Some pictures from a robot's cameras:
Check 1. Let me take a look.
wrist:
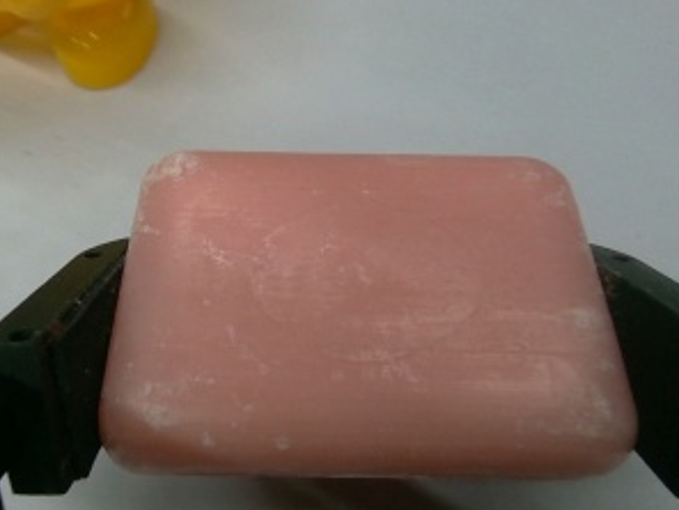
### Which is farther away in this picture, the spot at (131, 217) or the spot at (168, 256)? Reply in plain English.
The spot at (131, 217).

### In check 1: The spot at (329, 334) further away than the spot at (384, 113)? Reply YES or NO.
NO

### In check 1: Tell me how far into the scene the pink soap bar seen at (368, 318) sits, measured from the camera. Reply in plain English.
Depth: 7.1 centimeters.

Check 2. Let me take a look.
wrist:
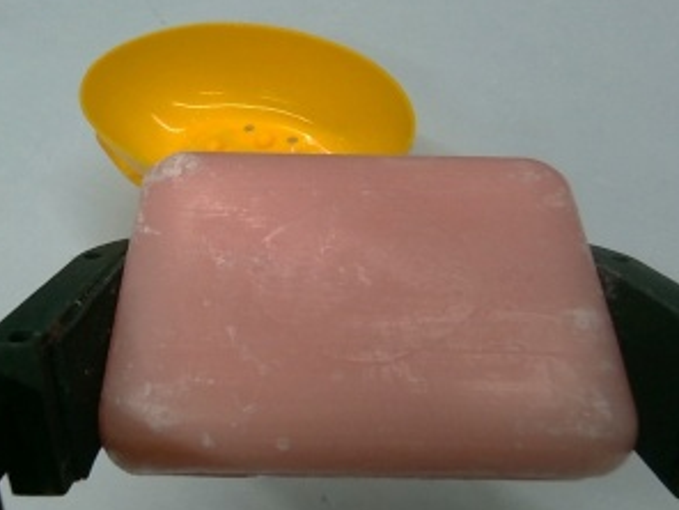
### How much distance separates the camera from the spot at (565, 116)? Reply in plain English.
It's about 22.7 centimeters away.

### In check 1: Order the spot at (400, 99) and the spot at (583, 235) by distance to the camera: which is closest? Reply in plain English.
Looks like the spot at (583, 235).

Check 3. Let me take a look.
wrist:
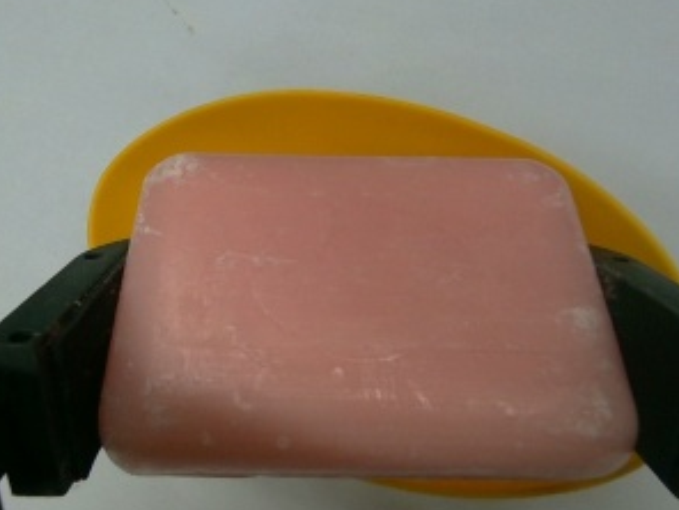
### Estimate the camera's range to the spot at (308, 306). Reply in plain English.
7.2 centimeters or so.

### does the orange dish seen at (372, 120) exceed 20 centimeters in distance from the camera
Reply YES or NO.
NO

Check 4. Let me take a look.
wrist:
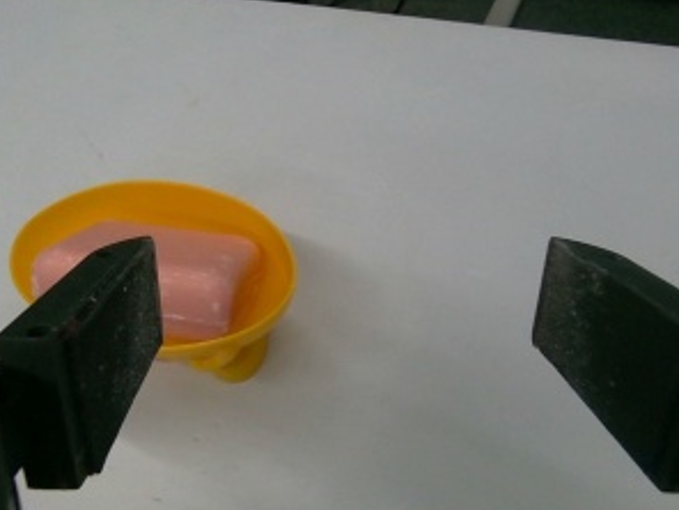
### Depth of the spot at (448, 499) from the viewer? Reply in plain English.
About 19.3 centimeters from the camera.

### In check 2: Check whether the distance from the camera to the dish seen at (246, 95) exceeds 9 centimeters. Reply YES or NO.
YES

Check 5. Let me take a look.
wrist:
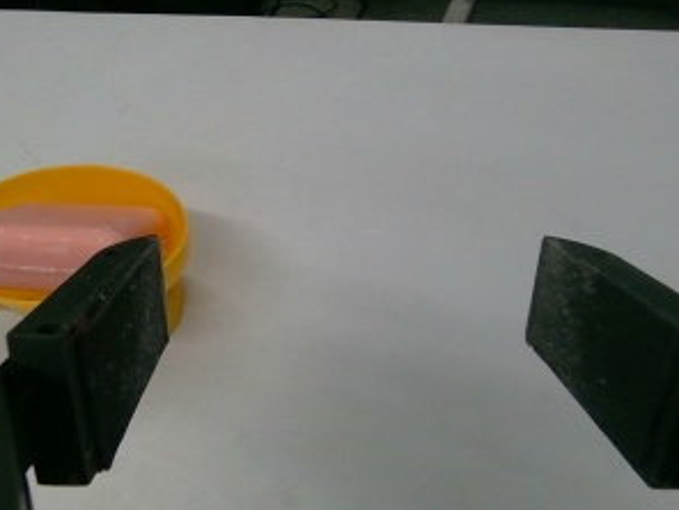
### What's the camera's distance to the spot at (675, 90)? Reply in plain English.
Roughly 30.0 centimeters from the viewpoint.

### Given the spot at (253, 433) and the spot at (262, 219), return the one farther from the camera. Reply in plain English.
The spot at (262, 219).

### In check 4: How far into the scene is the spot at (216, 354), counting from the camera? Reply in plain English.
About 18.2 centimeters.

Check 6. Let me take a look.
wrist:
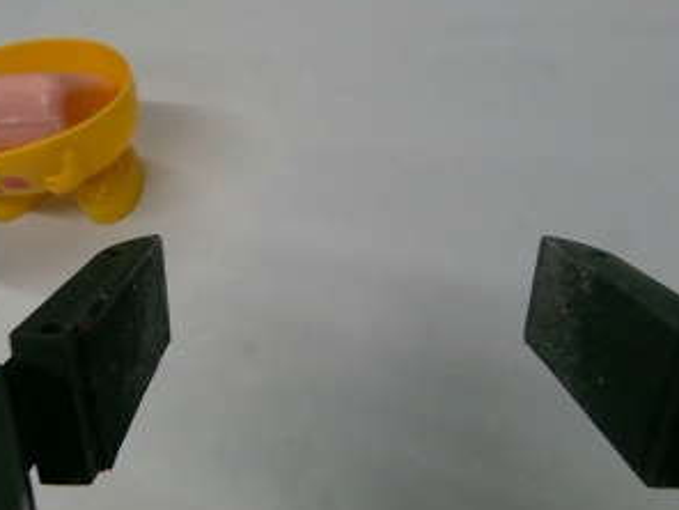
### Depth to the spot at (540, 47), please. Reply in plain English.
It's 24.4 centimeters away.

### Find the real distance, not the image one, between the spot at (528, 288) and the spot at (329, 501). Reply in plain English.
Just about 9.7 centimeters.

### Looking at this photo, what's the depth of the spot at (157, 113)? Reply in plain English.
Roughly 26.3 centimeters from the viewpoint.

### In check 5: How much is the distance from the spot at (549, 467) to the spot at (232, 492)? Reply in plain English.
About 12.2 centimeters, straight-line.

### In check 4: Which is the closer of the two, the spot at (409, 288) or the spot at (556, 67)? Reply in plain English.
It looks like the spot at (409, 288) is nearer.

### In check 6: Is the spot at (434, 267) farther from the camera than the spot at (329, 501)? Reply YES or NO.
YES

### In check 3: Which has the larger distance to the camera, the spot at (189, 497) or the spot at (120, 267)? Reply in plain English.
the spot at (189, 497)

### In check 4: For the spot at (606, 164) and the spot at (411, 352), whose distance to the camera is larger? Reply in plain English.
I think the spot at (606, 164).

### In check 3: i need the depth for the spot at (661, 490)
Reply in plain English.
Somewhere near 13.2 centimeters.

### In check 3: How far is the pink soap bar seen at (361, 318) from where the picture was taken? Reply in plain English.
Somewhere near 7.1 centimeters.

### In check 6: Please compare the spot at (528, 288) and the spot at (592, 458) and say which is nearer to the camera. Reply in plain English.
The spot at (592, 458) is nearer the lens.

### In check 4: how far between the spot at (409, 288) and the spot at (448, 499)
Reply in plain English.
It comes to 9.1 centimeters.

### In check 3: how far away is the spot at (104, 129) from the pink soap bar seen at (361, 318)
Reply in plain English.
Roughly 16.4 centimeters in a straight line.

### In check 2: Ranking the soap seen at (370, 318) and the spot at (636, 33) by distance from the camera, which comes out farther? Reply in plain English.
I'd go with the spot at (636, 33).

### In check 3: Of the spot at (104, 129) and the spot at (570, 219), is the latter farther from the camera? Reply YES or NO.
NO

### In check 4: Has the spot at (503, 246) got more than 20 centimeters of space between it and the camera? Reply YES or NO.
YES

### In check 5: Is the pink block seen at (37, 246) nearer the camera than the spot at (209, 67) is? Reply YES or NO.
YES

